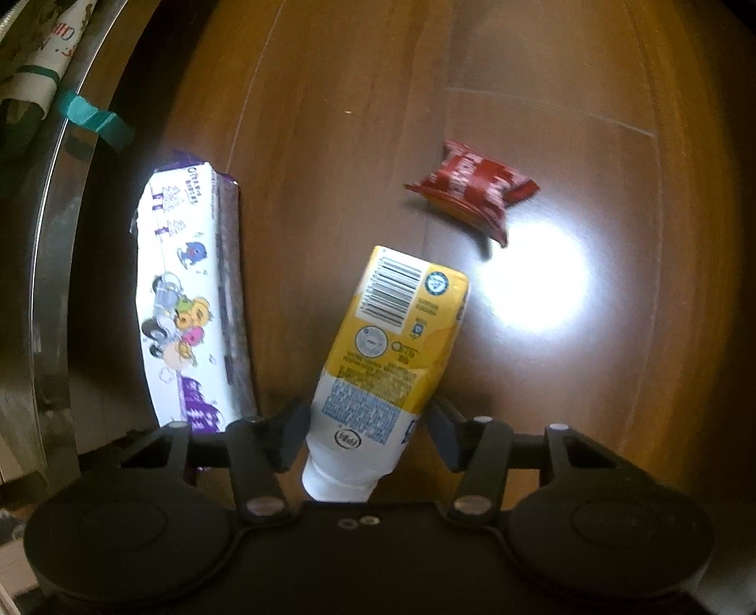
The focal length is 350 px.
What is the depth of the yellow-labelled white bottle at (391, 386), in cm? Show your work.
Real size ~ 4.0 cm
Edge pixels: (327, 359), (426, 402)
Size in the image = sqrt((426 - 327)**2 + (402 - 359)**2) = 108 px
Distance = focal length * real size / size in the image = 350 * 4.0 / 108 = 13.0 cm
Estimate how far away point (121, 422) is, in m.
0.267
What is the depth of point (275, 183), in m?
0.210
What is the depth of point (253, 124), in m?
0.212
